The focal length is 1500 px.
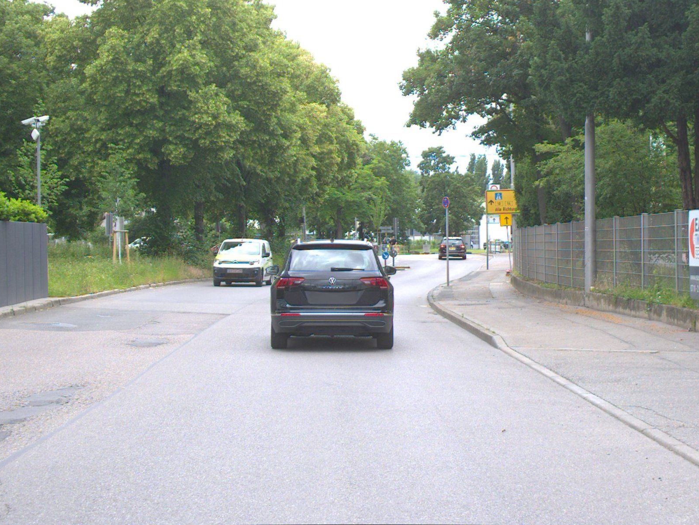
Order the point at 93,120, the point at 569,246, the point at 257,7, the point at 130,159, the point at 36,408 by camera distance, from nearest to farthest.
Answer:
the point at 36,408 < the point at 569,246 < the point at 130,159 < the point at 93,120 < the point at 257,7

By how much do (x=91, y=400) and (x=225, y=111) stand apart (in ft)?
147

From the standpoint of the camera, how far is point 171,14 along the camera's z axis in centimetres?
6108

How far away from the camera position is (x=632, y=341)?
2167 cm

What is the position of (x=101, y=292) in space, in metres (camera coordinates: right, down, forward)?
(-7.01, 0.83, 42.29)

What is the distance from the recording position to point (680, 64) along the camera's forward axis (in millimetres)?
27194

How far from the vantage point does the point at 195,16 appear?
60.7 m

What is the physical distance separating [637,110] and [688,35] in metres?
1.88

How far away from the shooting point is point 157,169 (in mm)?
65157

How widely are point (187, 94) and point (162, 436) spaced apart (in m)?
49.2

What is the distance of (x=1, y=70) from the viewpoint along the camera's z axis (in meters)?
61.3

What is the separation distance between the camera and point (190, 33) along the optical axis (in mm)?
60619

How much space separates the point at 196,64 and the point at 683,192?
94.0 ft

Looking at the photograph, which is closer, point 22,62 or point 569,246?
point 569,246

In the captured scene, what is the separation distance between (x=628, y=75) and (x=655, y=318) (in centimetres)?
538

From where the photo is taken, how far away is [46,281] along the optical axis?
36.4 m

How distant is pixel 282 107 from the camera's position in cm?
6237

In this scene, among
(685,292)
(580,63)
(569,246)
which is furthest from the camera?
(569,246)

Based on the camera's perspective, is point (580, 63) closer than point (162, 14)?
Yes

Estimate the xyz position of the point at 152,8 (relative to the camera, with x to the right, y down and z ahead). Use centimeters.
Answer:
(-817, -1043, 6194)

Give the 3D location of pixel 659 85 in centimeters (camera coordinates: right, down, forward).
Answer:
(572, -323, 2757)

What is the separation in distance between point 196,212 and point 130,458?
67512mm

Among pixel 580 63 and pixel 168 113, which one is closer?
pixel 580 63
